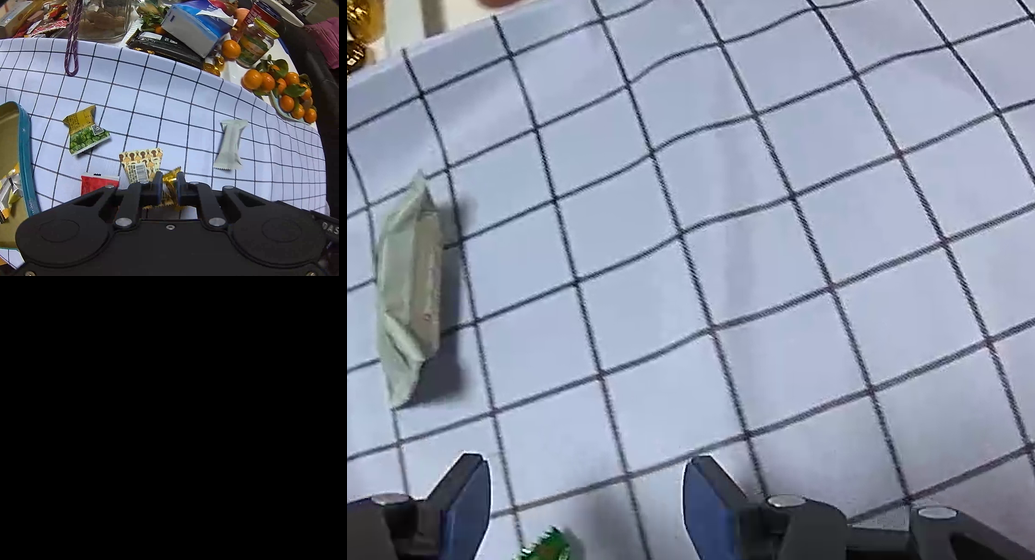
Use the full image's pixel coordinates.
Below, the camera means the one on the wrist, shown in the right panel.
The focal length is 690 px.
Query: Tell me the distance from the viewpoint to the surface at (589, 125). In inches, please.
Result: 10 inches
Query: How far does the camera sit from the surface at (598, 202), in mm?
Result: 249 millimetres
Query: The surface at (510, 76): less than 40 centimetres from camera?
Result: yes
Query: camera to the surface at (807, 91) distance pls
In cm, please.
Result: 24 centimetres
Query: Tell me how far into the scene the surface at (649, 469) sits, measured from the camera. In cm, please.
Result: 21 centimetres
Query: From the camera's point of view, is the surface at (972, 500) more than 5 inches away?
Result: yes
